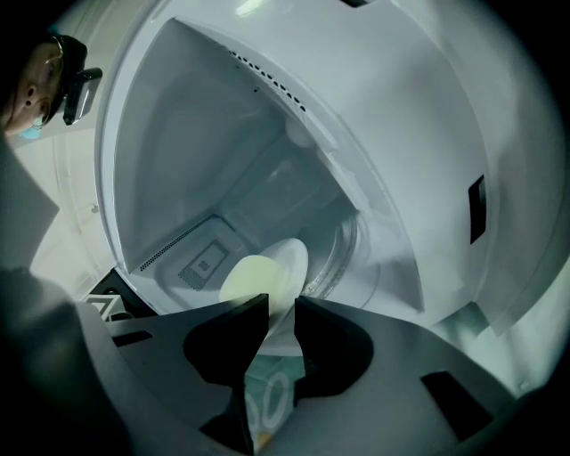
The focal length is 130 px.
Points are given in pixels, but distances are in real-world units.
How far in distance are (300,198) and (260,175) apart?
109mm

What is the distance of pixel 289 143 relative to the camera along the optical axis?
0.830 feet

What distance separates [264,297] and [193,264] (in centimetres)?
25.3

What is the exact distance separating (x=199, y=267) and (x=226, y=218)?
0.156 meters

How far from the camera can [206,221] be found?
32.2 cm

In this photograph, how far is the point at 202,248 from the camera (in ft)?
0.977

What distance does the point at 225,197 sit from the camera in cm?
32.5

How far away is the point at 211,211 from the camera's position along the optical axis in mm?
326

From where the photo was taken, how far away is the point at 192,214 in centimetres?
25.6

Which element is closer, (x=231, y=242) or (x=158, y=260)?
(x=158, y=260)

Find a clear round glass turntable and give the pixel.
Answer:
(346, 254)

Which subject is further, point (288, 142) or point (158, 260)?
point (288, 142)

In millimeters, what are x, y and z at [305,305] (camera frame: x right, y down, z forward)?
(15, 51, 82)

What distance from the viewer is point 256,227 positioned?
377 millimetres

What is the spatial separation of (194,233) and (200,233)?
0.018 m

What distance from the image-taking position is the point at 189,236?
0.269 metres

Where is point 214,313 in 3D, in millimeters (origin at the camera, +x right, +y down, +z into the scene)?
(-36, 45, 60)

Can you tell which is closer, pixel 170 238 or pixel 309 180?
pixel 170 238
